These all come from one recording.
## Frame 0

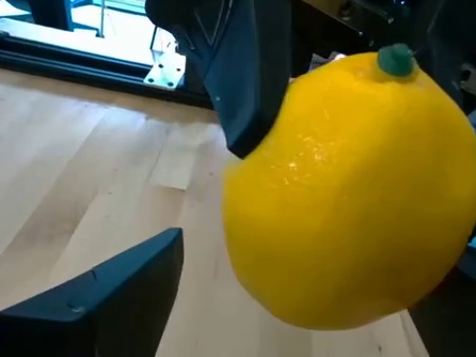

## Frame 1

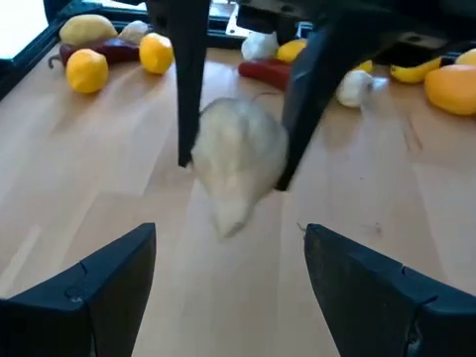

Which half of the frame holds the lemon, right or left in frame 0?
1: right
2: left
1: right
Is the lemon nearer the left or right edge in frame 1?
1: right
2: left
2: left
